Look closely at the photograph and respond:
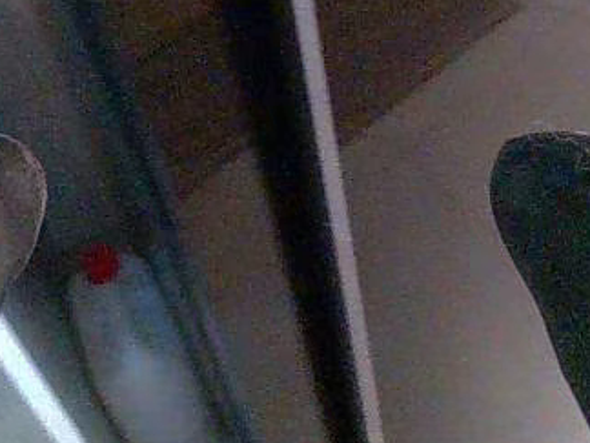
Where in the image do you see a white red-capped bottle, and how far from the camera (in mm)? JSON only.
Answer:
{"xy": [132, 358], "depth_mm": 688}

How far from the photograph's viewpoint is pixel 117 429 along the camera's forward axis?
28.09 inches

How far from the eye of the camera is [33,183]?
9.9 centimetres

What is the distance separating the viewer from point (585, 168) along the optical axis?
0.08 metres

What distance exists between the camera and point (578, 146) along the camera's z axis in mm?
88

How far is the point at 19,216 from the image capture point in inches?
3.67

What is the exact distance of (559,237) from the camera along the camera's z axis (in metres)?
0.09
